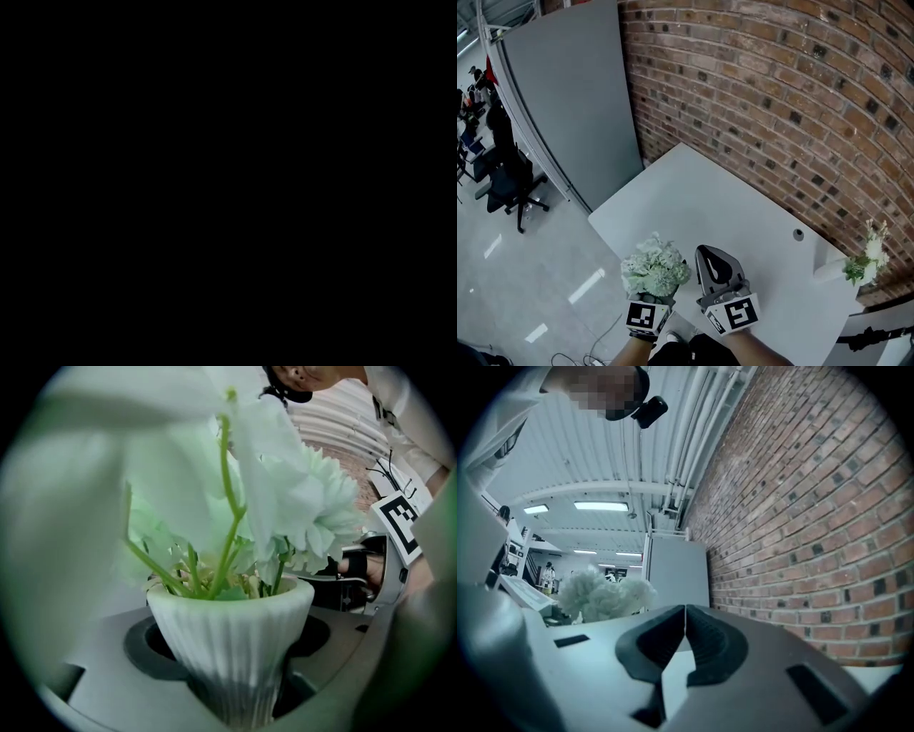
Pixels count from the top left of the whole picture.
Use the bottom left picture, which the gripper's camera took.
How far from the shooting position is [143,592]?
59.7 centimetres

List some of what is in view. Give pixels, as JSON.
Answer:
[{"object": "white ribbed pot", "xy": [232, 634]}]
